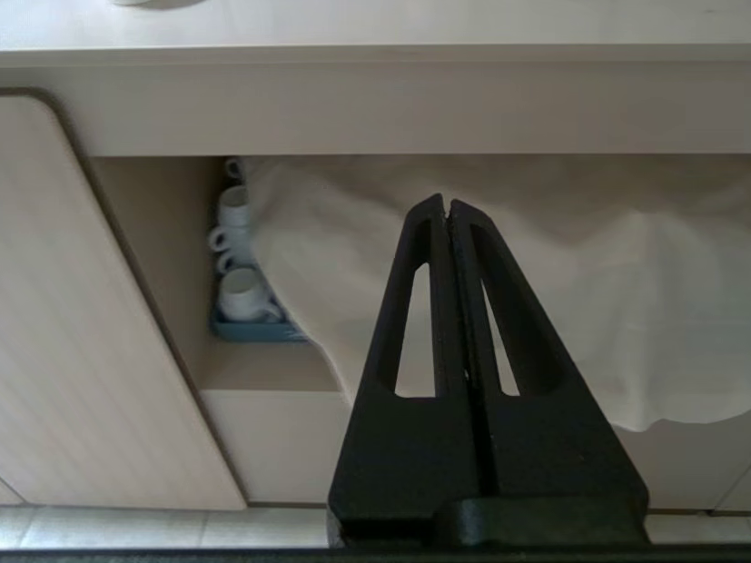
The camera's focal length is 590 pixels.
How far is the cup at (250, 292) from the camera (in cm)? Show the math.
Actual size: about 7.6 cm
Edge pixels: (250, 268), (250, 321)
Size in pixels = 321 - 268 = 53 px
Distance = focal length * actual size / size in pixels = 590 * 7.6 / 53 = 84.6 cm
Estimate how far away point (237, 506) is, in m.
1.027
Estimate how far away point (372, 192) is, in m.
0.795
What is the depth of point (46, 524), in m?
1.074
